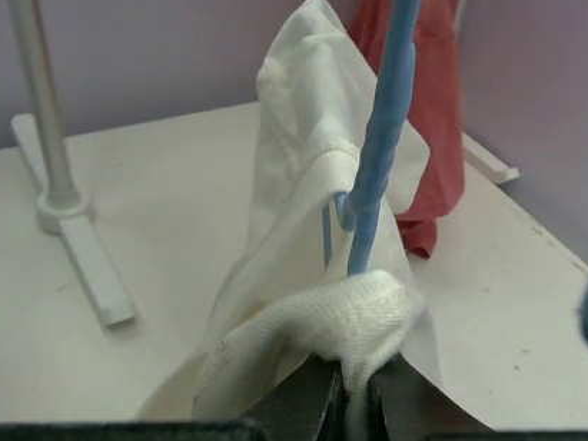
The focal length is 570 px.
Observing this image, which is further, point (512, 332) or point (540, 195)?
point (540, 195)

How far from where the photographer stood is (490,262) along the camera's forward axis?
685 mm

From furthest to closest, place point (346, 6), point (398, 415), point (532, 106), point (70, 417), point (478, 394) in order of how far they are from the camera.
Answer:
point (346, 6) → point (532, 106) → point (478, 394) → point (70, 417) → point (398, 415)

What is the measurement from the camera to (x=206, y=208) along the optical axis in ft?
2.35

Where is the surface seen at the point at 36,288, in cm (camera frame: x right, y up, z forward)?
(-26.0, -7.0, 60.2)

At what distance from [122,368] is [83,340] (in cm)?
5.2

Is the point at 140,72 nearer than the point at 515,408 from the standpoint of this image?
No

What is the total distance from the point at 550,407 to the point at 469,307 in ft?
0.46

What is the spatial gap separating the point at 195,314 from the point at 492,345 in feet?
1.05

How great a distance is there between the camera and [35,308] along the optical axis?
1.912ft

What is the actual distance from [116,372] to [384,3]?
24.14 inches

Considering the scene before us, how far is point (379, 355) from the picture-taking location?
0.10 meters

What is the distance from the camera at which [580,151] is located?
70.6 centimetres

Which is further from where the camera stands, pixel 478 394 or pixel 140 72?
pixel 140 72

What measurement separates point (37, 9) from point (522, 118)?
0.60 metres

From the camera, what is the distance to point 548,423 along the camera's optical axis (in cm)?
52.0

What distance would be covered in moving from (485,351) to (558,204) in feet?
0.96

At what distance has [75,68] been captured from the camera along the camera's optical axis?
2.602ft

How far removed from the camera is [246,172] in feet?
2.55

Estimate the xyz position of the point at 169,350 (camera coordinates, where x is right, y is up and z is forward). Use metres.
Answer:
(-0.119, -0.125, 0.556)

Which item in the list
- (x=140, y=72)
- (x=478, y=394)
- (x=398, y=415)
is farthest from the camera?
(x=140, y=72)

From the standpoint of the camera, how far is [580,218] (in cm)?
73.0

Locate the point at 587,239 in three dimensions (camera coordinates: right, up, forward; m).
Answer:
(0.401, -0.026, 0.729)
